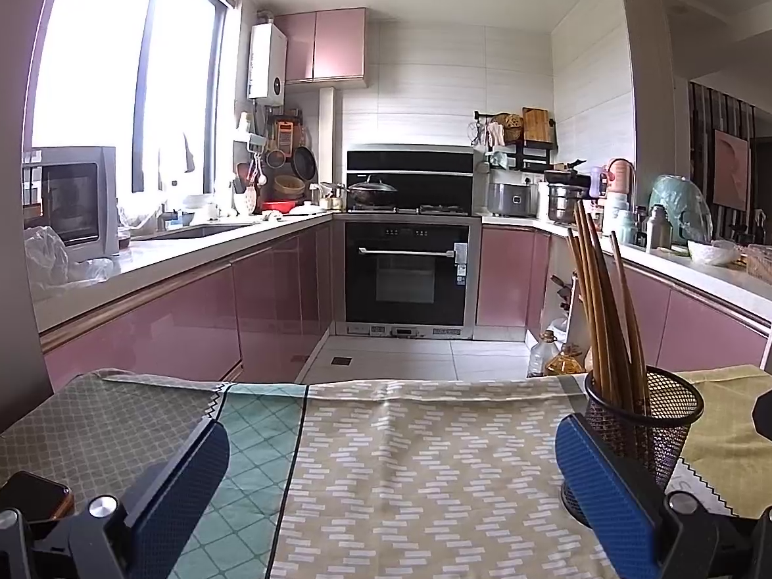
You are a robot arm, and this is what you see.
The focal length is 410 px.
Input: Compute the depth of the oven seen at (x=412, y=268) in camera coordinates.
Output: 2454 millimeters
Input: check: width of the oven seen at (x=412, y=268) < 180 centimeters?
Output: Yes
